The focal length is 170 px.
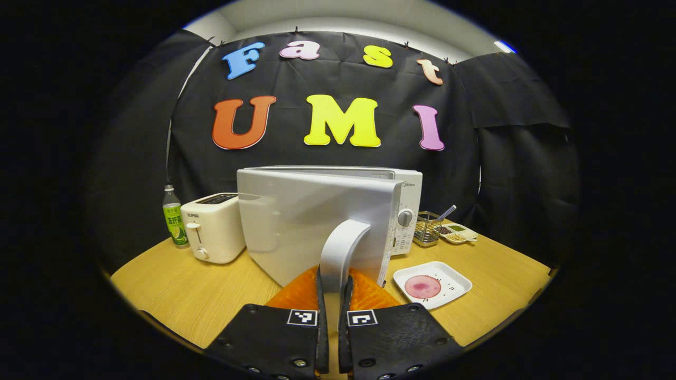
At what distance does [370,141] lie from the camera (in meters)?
0.704

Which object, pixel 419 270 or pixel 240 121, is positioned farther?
pixel 240 121

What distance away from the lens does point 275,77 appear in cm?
59.5

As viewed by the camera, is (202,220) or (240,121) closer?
(202,220)

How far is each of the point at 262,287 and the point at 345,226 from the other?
0.260m

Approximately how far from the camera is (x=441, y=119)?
2.373 ft

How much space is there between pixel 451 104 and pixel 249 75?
3.799ft

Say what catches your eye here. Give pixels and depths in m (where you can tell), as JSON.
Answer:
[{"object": "wooden table", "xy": [175, 295]}, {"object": "bottle", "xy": [174, 216]}, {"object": "divided dish", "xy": [458, 234], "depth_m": 0.457}, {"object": "door handle", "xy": [338, 248], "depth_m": 0.108}]

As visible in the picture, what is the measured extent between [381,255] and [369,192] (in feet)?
0.187

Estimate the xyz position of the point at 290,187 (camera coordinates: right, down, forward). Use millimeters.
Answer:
(-47, -6, 167)

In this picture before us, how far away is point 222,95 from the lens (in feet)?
1.792

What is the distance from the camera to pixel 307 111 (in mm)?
651

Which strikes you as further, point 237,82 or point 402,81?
point 402,81

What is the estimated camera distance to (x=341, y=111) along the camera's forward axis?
678 millimetres

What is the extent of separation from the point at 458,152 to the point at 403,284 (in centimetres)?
89.0

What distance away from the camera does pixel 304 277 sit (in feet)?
0.355

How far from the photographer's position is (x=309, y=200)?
150mm

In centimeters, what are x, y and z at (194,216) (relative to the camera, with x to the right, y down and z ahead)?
(-30.0, 5.8, 25.9)
